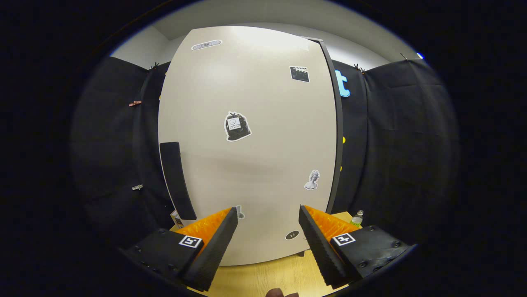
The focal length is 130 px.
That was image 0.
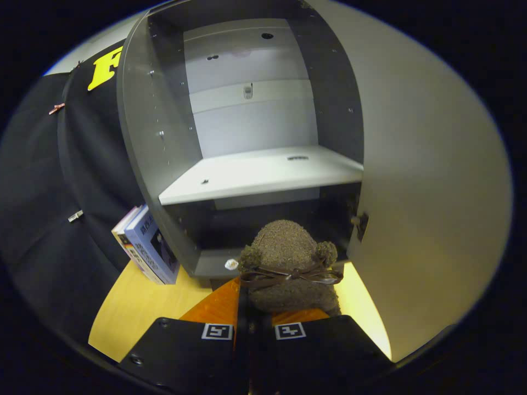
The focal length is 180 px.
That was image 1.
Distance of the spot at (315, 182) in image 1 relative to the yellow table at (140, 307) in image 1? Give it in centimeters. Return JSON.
{"answer_cm": 57}
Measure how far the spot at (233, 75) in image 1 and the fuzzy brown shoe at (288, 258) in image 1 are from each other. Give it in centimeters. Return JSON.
{"answer_cm": 55}
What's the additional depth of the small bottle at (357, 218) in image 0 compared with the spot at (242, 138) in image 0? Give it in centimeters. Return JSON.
{"answer_cm": 23}
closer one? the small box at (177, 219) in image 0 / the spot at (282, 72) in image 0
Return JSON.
{"answer": "spot at (282, 72) in image 0"}
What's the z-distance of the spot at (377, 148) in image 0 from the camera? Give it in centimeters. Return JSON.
{"answer_cm": 78}
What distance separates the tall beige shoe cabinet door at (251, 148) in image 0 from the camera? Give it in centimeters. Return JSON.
{"answer_cm": 24}
